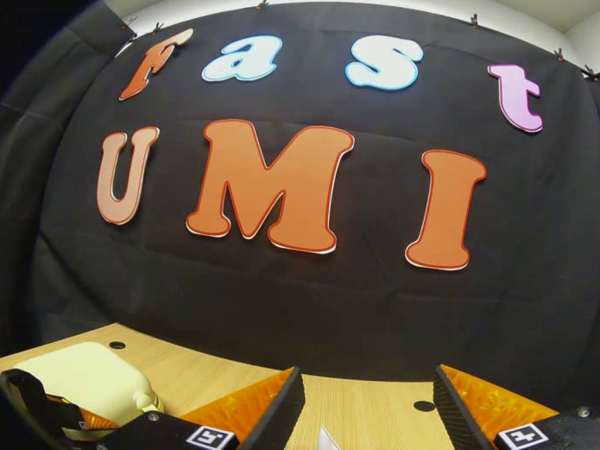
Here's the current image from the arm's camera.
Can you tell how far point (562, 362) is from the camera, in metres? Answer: 0.453 m.
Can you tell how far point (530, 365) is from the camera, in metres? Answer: 0.484 m.
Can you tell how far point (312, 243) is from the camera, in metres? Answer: 0.594 m.
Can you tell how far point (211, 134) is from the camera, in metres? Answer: 0.651 m.
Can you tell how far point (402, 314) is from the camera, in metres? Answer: 0.567 m.
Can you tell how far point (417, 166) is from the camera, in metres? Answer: 0.566 m.
